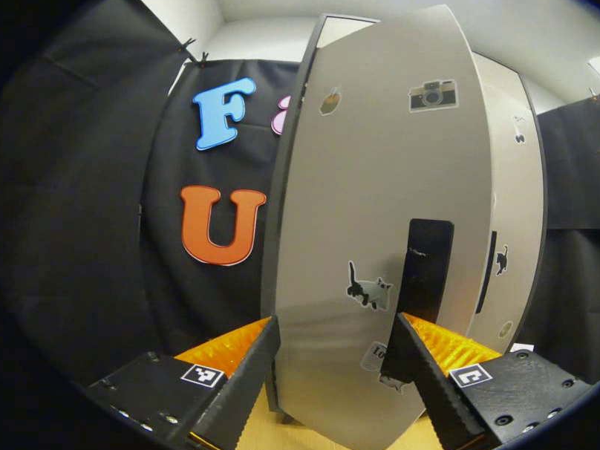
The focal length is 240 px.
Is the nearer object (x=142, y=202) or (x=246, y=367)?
(x=246, y=367)

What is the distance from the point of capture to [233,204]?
2.837 ft

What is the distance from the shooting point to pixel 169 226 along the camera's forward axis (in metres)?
0.84

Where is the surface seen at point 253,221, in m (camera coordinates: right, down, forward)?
(-0.172, -0.013, 0.862)

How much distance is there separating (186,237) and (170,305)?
14.41 inches

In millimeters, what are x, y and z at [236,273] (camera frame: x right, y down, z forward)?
(-247, 209, 870)

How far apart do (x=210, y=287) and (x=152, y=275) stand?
0.28 m

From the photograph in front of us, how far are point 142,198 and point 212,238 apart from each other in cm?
35.5

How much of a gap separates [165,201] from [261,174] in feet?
1.35

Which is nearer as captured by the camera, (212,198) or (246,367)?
(246,367)

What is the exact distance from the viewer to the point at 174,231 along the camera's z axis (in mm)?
849

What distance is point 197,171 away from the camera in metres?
0.85

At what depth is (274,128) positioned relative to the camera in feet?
2.85

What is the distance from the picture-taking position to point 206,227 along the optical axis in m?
0.86

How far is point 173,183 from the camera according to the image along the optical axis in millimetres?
841

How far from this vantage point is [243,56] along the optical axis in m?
0.86

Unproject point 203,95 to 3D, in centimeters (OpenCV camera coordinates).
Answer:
(-45.9, -62.7, 84.2)

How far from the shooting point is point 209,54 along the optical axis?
0.84 meters

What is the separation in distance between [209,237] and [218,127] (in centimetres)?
49.8

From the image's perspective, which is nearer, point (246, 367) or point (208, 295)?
point (246, 367)

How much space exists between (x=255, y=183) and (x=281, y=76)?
1.885 feet
